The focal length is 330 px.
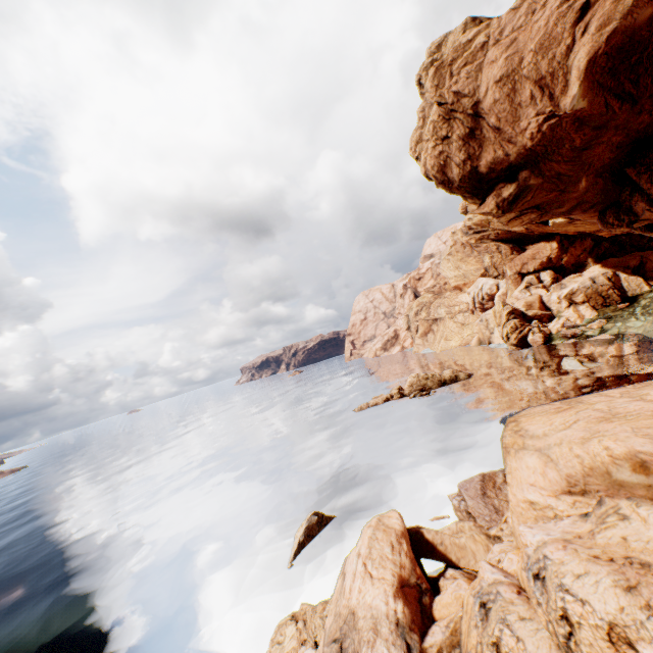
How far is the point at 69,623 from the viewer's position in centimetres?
1852

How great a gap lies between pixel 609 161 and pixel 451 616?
34869 mm

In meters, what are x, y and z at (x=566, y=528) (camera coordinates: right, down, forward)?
(3.98, 3.34, 5.41)

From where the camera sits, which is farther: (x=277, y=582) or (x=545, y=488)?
(x=277, y=582)

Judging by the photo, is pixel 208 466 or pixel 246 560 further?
pixel 208 466

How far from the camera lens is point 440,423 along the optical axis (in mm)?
31391

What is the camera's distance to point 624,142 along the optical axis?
84.0ft

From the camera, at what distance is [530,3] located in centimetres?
2406

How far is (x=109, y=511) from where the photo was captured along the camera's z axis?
3653cm

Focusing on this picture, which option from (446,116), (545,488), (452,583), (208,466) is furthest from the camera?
(208,466)

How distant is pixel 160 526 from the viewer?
27.9 m

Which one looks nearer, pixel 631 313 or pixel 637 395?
pixel 637 395

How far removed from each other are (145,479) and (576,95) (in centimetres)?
6108

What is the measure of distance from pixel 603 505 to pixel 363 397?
49981mm

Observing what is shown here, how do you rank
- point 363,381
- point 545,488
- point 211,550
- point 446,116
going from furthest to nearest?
point 363,381 > point 446,116 > point 211,550 > point 545,488

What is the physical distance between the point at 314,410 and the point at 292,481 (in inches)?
1089

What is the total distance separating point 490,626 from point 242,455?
41.6 meters

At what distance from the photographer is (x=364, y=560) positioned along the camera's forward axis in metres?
7.46

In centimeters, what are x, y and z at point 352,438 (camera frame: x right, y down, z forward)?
(281, 1208, 3531)

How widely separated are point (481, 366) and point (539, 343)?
10303 mm

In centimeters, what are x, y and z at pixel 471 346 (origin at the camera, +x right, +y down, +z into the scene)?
(3223, 441, 7238)

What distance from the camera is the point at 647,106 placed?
22.3m

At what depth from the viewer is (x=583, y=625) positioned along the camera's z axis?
4.07 m
